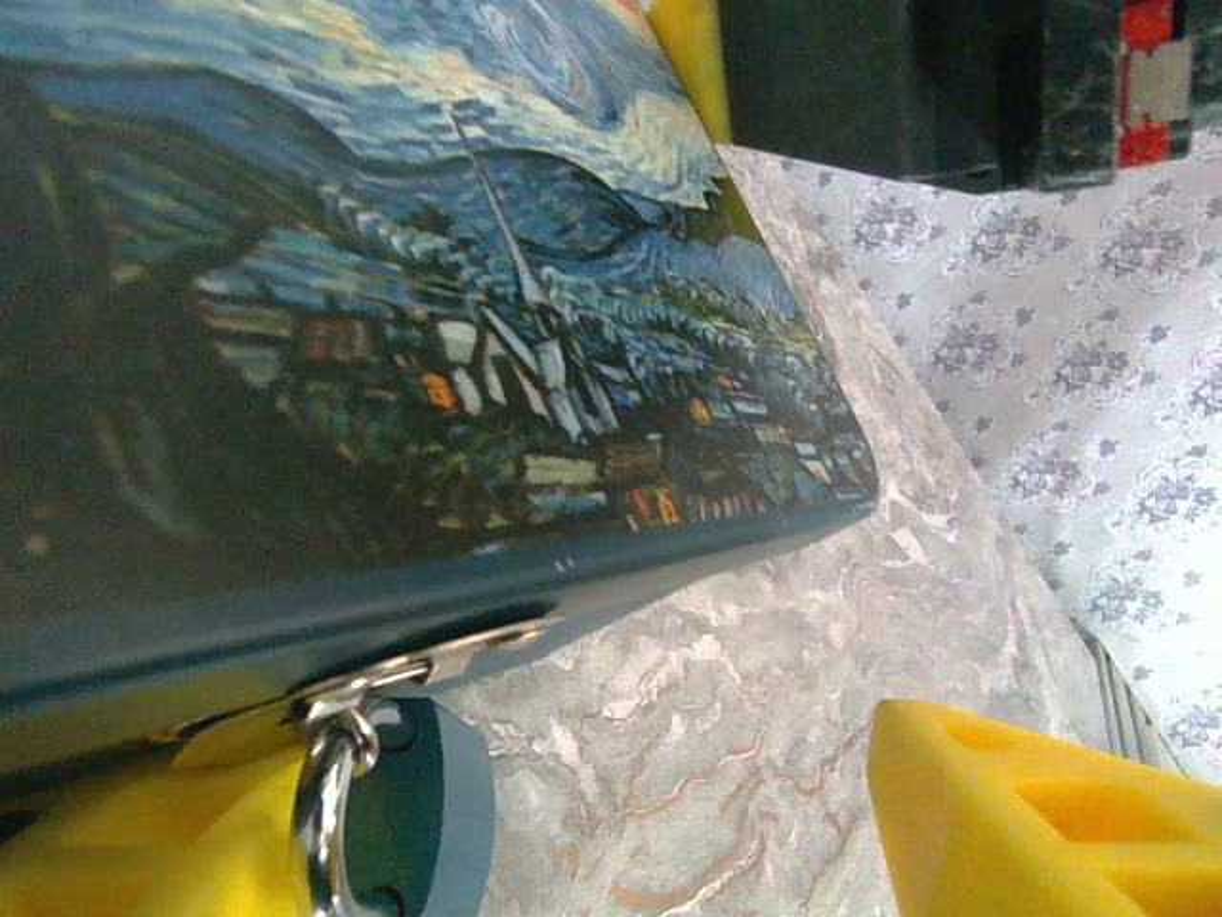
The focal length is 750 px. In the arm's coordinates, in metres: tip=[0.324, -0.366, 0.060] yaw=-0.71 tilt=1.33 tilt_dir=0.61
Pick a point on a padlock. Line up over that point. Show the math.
Padlock: at (424, 812)
Going straight down, the gripper lands at: (425, 825)
Gap right in the picture ≈ -0.018 m
Gap up in the picture ≈ -0.010 m
Picture right, in the arm's axes = (cos(yaw), sin(yaw)) = (cos(-0.71), sin(-0.71)) = (0.758, -0.652)
Picture up, in the arm's axes = (-sin(yaw), cos(yaw)) = (0.652, 0.758)
Move = gap right * picture right + gap up * picture up = -0.018 * (0.758, -0.652) + (-0.010) * (0.652, 0.758) = (-0.020, 0.004) m
Target = tip + move = (0.324, -0.366) + (-0.020, 0.004) = (0.304, -0.362) m
Distance to move = sqrt((-0.020)^2 + 0.004^2) = 0.02040 m
Lined up to begin with (within 0.02 m)? 0.02040 >= 0.02, so no
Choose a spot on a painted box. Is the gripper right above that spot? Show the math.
Painted box: at (442, 325)
Going straight down, the gripper lands at: (425, 825)
Gap right in the picture ≈ -0.051 m, after correcting for the viewing angle (in raw pixels, the point is right of the landing spot)
Gap up in the picture ≈ 0.006 m
Picture right, in the arm's axes = (cos(yaw), sin(yaw)) = (cos(-0.71), sin(-0.71)) = (0.758, -0.652)
Picture up, in the arm's axes = (-sin(yaw), cos(yaw)) = (0.652, 0.758)
Move = gap right * picture right + gap up * picture up = -0.051 * (0.758, -0.652) + 0.006 * (0.652, 0.758) = (-0.035, 0.038) m
Target = tip + move = (0.324, -0.366) + (-0.035, 0.038) = (0.289, -0.328) m
Distance to move = sqrt((-0.035)^2 + 0.038^2) = 0.052 m
Lined up (within 0.02 m)? 0.052 >= 0.02, so no
